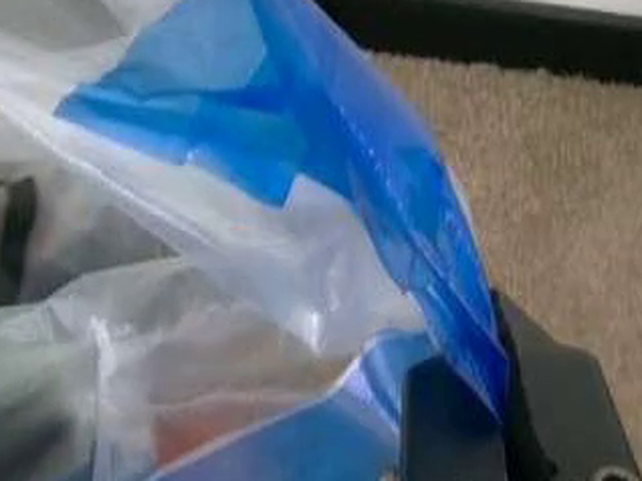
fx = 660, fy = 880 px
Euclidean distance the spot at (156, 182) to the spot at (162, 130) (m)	0.008
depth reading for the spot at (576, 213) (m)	0.482
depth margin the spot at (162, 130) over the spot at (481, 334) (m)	0.021
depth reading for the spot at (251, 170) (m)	0.132
